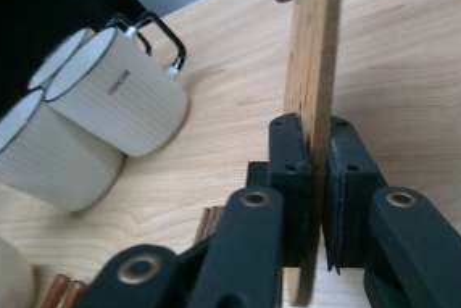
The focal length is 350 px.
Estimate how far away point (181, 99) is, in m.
0.33
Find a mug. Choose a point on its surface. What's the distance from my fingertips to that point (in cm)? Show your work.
Where the fingertips would meet: pixel (305, 141), depth: about 11.2 cm
Mug: pixel (112, 91), depth: about 27.9 cm
Forward = object depth - fingertip depth = 27.9 - 11.2 = 16.7 cm
Right of the fingertips: about -14.1 cm
Down from the fingertips: about -3.0 cm
Total distance = sqrt(forward^2 + right^2 + down^2) = sqrt(16.7^2 + (-14.1)^2 + (-3.0)^2) = 22.1 cm
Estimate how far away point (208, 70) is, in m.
0.37
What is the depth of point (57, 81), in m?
0.32
